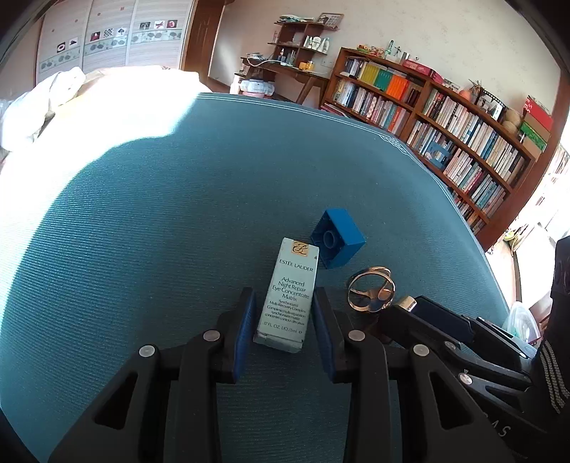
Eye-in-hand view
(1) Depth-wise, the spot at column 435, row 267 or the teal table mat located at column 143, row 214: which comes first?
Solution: The teal table mat located at column 143, row 214.
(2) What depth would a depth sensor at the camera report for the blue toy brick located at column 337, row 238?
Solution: 14.2 cm.
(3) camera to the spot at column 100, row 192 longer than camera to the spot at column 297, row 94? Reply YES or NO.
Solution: NO.
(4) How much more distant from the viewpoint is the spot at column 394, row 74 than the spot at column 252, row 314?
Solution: 97.2 cm.
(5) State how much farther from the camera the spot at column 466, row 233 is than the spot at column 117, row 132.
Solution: 6.1 cm.
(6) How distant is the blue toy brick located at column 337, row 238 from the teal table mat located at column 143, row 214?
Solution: 14.4 cm.
